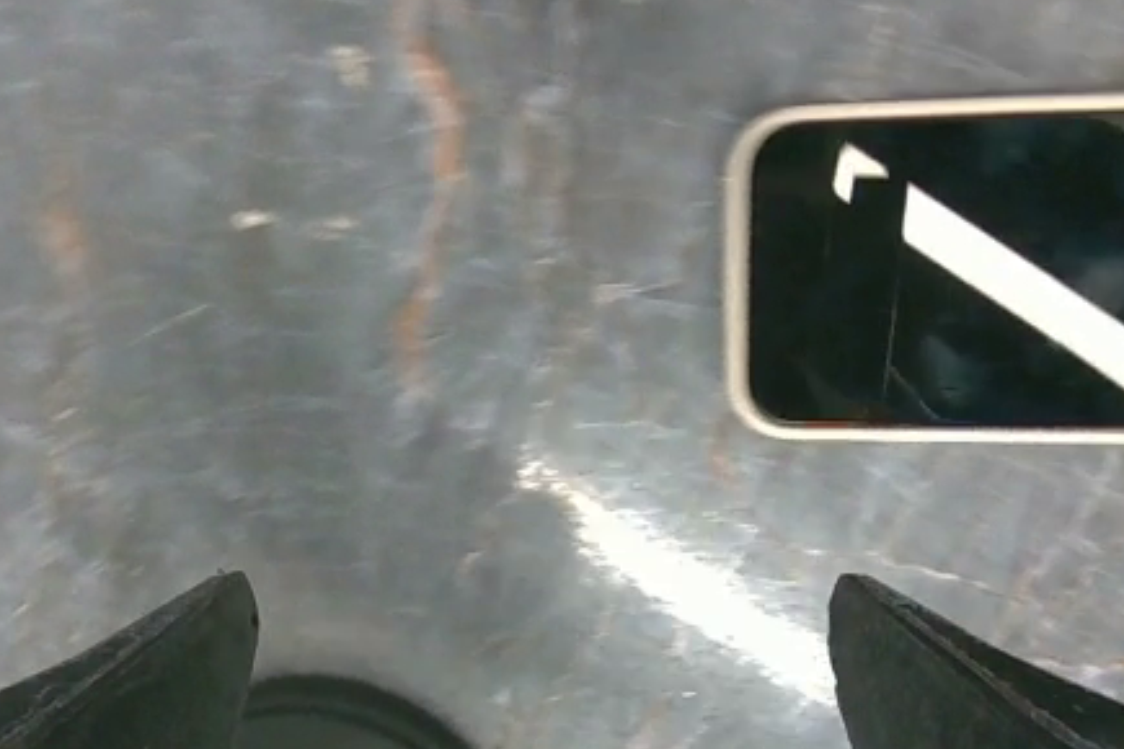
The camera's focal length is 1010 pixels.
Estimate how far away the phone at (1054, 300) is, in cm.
22.6
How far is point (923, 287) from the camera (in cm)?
22.8
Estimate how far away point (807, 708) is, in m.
0.28
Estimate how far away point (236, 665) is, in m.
0.14
